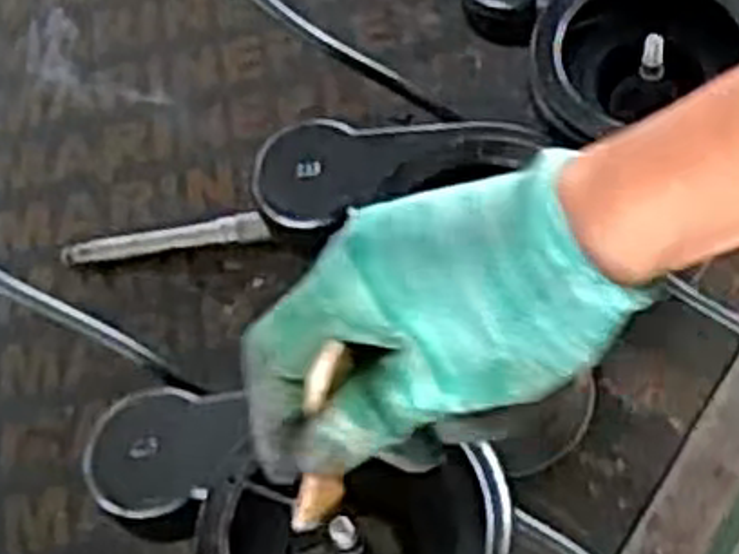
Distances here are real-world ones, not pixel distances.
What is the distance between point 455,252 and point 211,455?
0.518ft

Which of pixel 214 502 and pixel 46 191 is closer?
pixel 214 502

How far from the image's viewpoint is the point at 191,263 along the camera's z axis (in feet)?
2.400

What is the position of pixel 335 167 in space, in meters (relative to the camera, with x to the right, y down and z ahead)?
(-0.013, -0.047, 0.529)

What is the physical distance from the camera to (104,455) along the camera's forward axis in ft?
1.634

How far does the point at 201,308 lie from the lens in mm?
716

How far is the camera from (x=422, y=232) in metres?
0.384

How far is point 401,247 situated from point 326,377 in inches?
2.17

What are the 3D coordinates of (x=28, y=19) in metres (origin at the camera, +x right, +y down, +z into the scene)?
(-0.221, -0.171, 0.839)

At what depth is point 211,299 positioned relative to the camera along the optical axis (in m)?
0.718

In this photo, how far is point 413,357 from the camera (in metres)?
0.392

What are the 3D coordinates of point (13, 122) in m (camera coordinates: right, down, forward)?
(-0.218, -0.097, 0.798)

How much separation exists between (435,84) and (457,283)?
0.400 metres

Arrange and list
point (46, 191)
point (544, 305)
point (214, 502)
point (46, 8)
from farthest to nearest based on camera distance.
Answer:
point (46, 8) > point (46, 191) > point (214, 502) > point (544, 305)

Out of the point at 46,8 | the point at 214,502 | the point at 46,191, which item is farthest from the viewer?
the point at 46,8

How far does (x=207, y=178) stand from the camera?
29.65 inches

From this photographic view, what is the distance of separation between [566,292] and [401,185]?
156mm

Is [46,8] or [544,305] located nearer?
[544,305]

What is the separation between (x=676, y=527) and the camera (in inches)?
24.12

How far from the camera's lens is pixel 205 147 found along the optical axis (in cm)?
76.2

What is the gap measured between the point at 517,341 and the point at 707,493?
0.962 feet

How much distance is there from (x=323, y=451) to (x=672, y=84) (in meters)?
0.269
